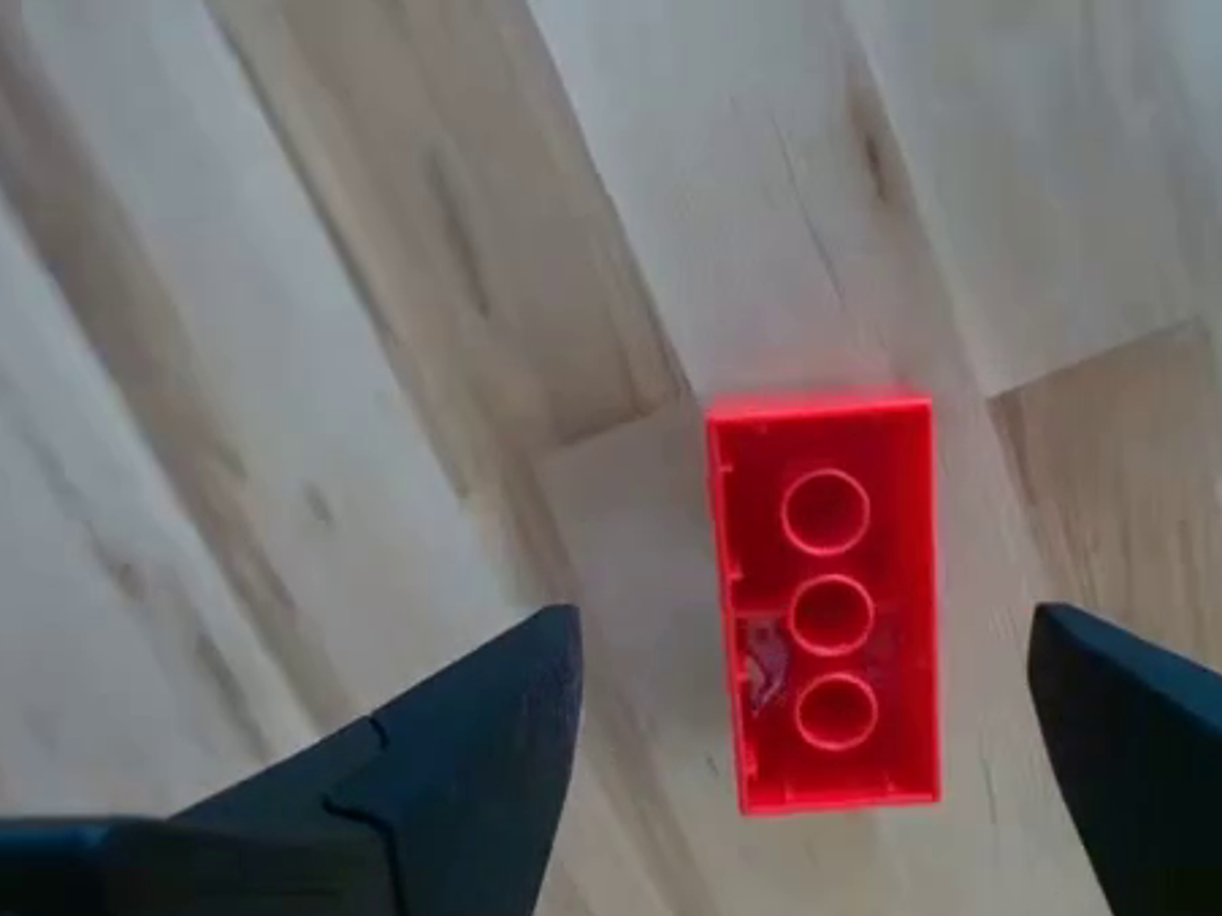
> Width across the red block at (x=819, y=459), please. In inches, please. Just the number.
1.2
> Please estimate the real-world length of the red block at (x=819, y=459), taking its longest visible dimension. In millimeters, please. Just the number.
64
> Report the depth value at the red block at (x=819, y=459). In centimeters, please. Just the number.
12.7
